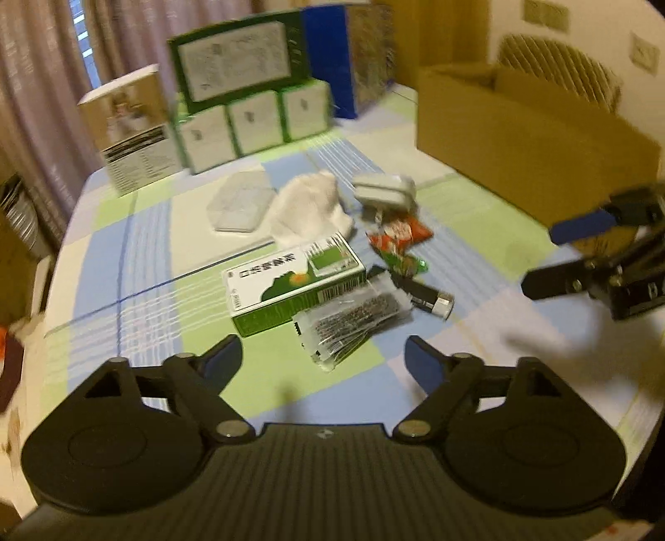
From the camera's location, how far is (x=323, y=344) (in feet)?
0.72

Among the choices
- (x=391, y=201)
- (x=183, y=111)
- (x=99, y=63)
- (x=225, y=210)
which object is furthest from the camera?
(x=99, y=63)

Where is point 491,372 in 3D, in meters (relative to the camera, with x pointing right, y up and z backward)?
(0.052, -0.033, -0.083)

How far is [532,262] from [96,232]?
0.58 metres

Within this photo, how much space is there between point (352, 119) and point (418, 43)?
0.43 m

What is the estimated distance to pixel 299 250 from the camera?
10.83 inches

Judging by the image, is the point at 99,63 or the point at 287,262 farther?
the point at 99,63

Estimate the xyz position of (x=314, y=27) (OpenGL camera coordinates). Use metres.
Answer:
(-0.017, 0.410, -0.425)

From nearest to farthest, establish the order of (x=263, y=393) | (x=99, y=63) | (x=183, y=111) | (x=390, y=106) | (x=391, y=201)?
1. (x=263, y=393)
2. (x=391, y=201)
3. (x=183, y=111)
4. (x=390, y=106)
5. (x=99, y=63)

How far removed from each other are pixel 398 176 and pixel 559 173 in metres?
0.18

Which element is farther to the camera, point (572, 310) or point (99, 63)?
point (99, 63)

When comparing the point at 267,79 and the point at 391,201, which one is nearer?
the point at 391,201

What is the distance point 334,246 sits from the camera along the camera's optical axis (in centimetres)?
27.5

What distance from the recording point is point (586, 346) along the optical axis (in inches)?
7.71

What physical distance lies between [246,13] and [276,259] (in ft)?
4.55

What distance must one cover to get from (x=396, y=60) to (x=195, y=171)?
616 mm

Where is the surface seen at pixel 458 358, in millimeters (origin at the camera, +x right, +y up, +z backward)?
(46, -32, -97)

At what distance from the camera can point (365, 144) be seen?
46.4 centimetres

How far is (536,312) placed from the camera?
23.1cm

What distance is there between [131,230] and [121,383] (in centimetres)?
37.6

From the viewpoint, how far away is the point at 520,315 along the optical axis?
0.23 metres

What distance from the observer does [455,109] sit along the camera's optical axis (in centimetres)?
33.6

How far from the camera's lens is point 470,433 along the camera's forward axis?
55mm
